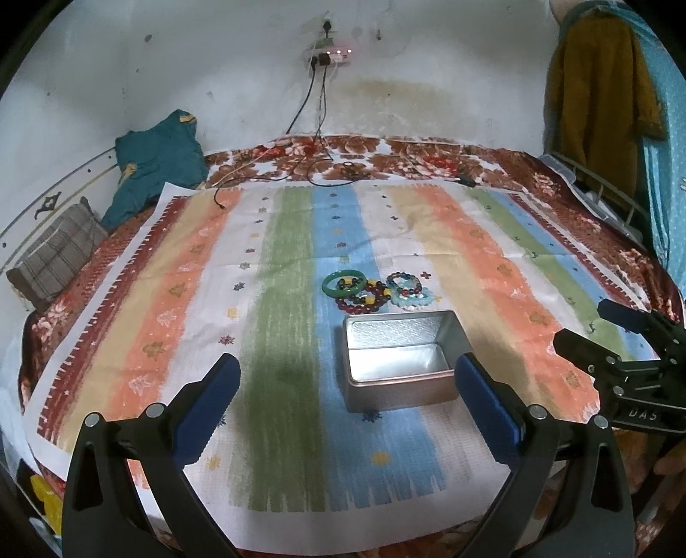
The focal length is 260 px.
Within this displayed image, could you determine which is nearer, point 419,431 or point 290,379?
point 419,431

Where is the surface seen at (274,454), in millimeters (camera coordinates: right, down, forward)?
(-78, 182, 230)

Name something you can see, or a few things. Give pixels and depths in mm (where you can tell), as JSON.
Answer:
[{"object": "checked cushion", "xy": [56, 253]}, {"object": "green bangle", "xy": [344, 281]}, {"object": "striped cloth", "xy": [279, 301], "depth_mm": 408}, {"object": "open silver tin box", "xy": [399, 361], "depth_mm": 332}, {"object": "teal garment", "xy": [159, 163], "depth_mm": 700}, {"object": "floral sheet", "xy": [386, 159], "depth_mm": 929}]

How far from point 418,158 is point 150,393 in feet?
3.552

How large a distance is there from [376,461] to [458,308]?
0.276 m

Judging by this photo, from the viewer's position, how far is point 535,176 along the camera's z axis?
916 millimetres

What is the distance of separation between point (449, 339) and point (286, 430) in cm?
22.9

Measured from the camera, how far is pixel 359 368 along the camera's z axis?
32.4 cm

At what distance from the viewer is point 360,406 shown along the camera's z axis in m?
0.266

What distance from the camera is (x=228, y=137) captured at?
0.945 m

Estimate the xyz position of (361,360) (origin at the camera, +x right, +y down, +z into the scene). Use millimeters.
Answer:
(18, 101, 333)

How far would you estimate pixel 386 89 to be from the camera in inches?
34.63

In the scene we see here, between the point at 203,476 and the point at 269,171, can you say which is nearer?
the point at 203,476

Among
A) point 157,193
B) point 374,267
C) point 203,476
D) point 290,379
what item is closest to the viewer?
point 203,476

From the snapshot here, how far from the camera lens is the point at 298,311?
1.294 feet

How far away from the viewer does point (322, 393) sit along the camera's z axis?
11.59 inches

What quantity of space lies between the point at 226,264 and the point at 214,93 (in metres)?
0.898

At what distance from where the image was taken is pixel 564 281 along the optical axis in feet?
1.519
